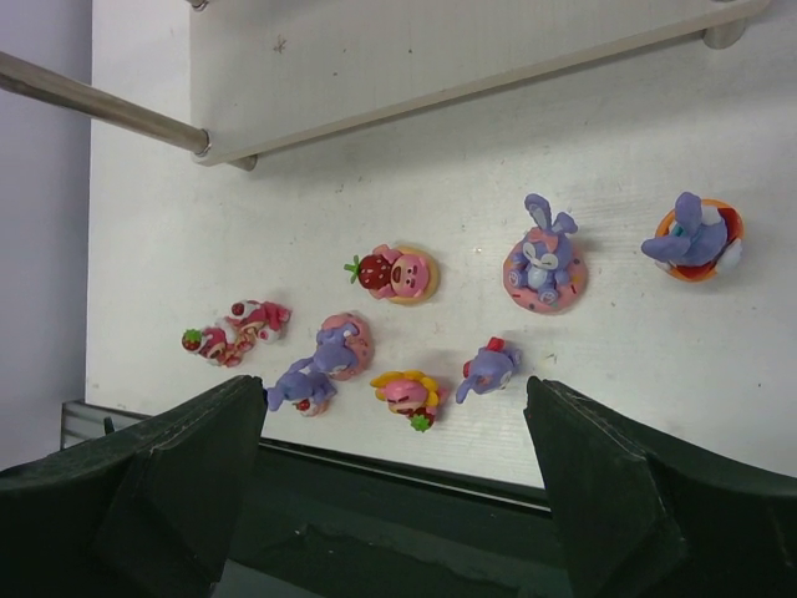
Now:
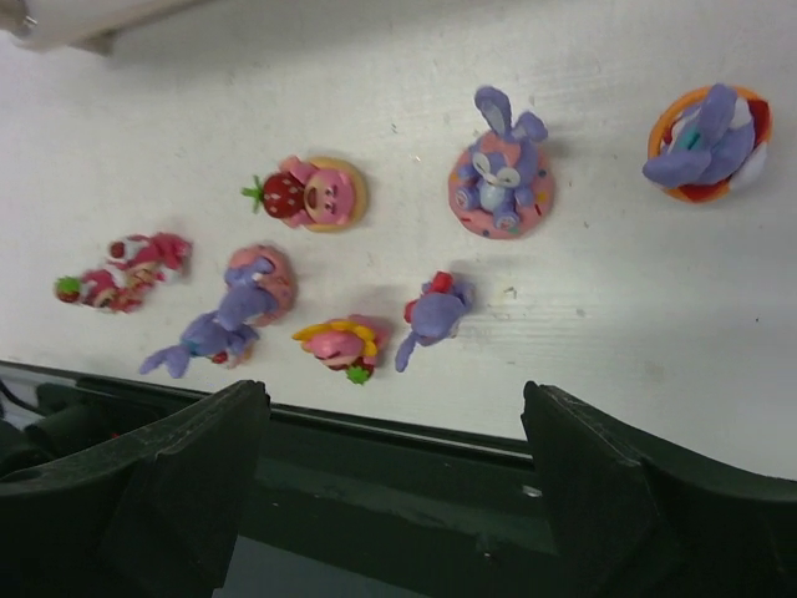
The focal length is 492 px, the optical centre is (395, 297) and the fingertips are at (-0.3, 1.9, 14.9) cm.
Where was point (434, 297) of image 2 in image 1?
[488, 354]
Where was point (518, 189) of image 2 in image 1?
[557, 271]
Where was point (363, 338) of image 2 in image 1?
[427, 388]
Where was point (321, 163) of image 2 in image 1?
[405, 251]
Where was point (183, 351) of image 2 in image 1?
[278, 393]
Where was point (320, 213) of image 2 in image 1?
[402, 287]
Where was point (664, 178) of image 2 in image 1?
[657, 255]
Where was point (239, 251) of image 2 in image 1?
[331, 317]
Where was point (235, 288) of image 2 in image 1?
[325, 344]
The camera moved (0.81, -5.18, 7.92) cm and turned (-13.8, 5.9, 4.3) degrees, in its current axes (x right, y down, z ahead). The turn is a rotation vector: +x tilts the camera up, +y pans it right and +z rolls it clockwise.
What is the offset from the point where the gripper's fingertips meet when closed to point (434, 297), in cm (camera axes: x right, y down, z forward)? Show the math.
In image 1: (488, 354)
Lens distortion: small
With the camera's turn undone = (488, 354) rotated by (13.8, -5.9, -4.3) degrees = (436, 230)
Disparity in y = 230 − 297 = -67 px
Pixels from centre = 230 − 297 = -67 px
Depth = (focal length × move down − pixels from centre × move ahead) ÷ disparity = (492 × (-5.18) − (-67) × 7.92) ÷ (-67) = (-2548.56 − (-530.64)) ÷ (-67) = -2017.92 ÷ (-67) = 30.1 cm
Right of the camera = (x − centre x) × depth ÷ focal length = (434 − 395) × 30.1 ÷ 492 = 2.4 cm
Down from the camera = (y − centre y) × depth ÷ focal length = (297 − 297) × 30.1 ÷ 492 = 0.0 cm
From the fingertips = (right, down, depth) − fingertips = (2.4, 0.0, 30.1) − (-0.3, 1.9, 14.9) = (2.7, -1.9, 15.2) cm
If I closed now, would that point be between the fingertips? no
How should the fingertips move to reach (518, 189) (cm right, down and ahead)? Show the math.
In image 1: (557, 271)
Lens distortion: small
With the camera's turn undone = (557, 271) rotated by (13.8, -5.9, -4.3) degrees = (501, 140)
Disparity in y = 140 − 189 = -49 px
Pixels from centre = 140 − 297 = -157 px
Depth = (focal length × move down − pixels from centre × move ahead) ÷ disparity = (492 × (-5.18) − (-157) × 7.92) ÷ (-49) = (-2548.56 − (-1243.44)) ÷ (-49) = -1305.12 ÷ (-49) = 26.6 cm
Right of the camera = (x − centre x) × depth ÷ focal length = (518 − 395) × 26.6 ÷ 492 = 6.7 cm
Down from the camera = (y − centre y) × depth ÷ focal length = (189 − 297) × 26.6 ÷ 492 = -5.8 cm
From the fingertips = (right, down, depth) − fingertips = (6.7, -5.8, 26.6) − (-0.3, 1.9, 14.9) = (7.0, -7.7, 11.7) cm
If I closed now, would that point be between the fingertips? no
